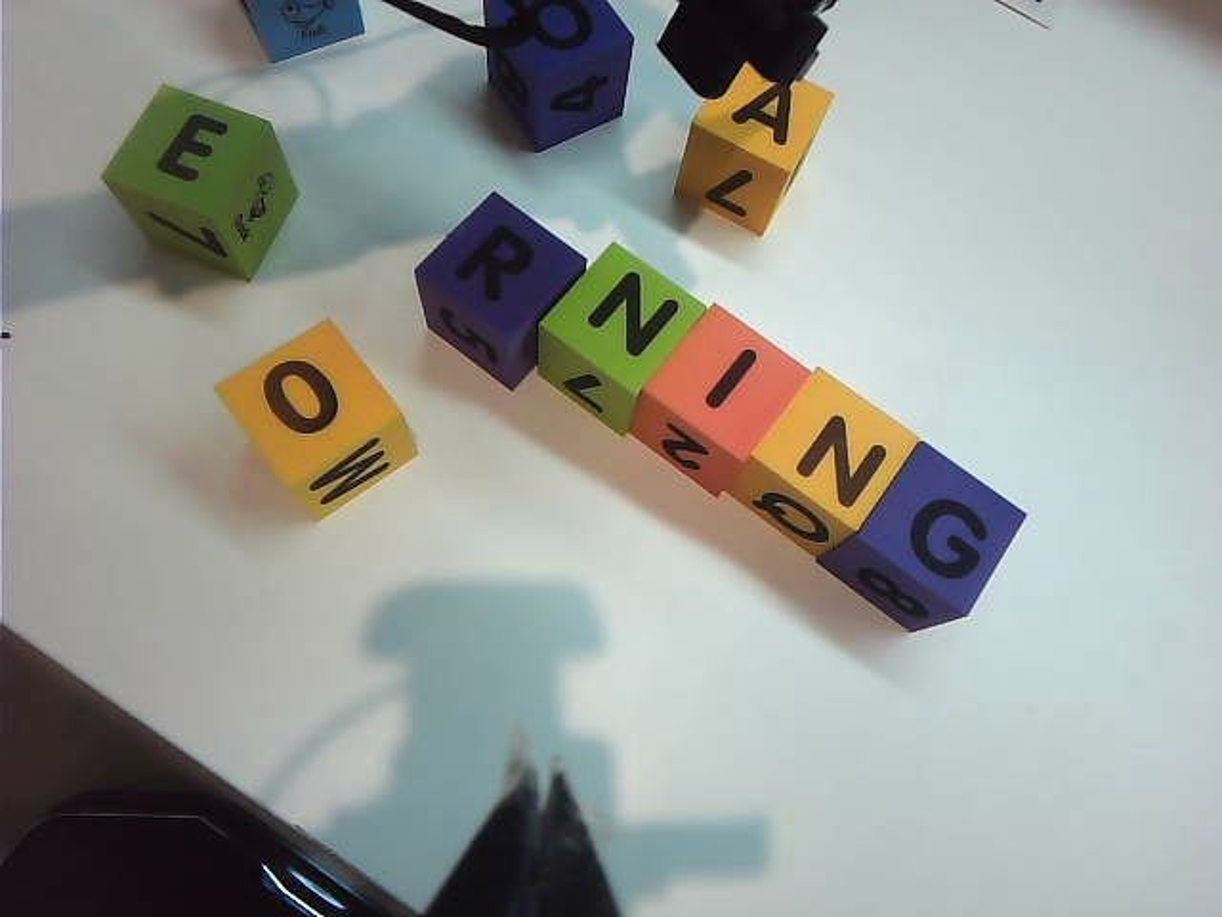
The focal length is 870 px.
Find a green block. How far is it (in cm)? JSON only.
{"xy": [197, 172], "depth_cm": 35.0}
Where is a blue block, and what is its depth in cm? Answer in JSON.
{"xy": [291, 27], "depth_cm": 41.9}
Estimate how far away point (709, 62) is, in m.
0.251
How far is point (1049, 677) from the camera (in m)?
0.377
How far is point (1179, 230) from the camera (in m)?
0.461
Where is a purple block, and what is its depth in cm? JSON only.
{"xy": [923, 558], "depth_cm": 31.8}
